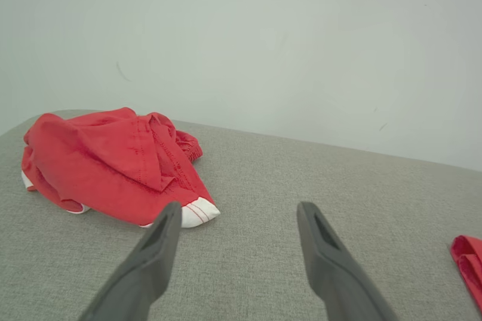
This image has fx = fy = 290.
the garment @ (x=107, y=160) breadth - 15.4 cm.
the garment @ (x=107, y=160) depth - 24.1 cm.
